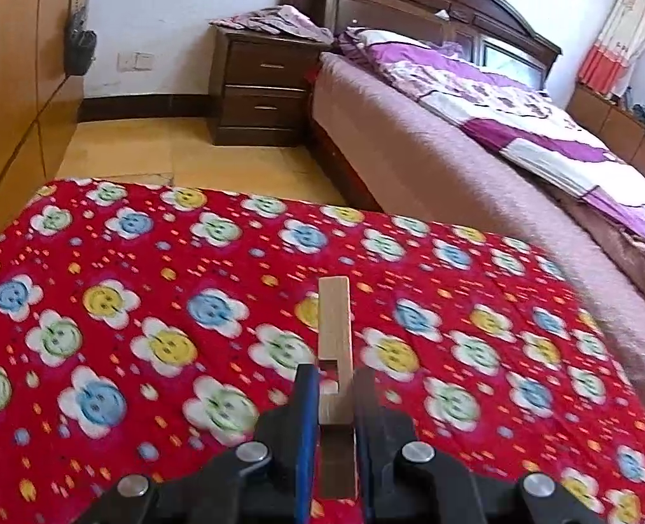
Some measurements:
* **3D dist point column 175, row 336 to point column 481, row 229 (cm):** 79
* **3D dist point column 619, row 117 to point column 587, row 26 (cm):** 80
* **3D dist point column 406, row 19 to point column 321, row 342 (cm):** 210
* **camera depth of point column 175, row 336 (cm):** 23
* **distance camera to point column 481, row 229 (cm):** 86
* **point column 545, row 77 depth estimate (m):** 2.34
